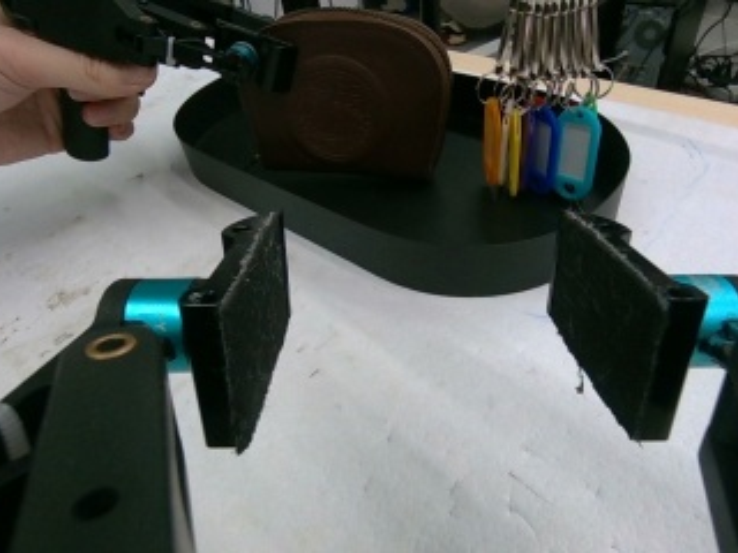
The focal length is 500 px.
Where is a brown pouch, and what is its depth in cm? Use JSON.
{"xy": [354, 120], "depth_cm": 26.2}
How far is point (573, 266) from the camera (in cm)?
10.4
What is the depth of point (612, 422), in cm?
17.1
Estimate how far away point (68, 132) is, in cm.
27.4
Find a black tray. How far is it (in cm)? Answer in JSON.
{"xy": [416, 222], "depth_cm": 26.4}
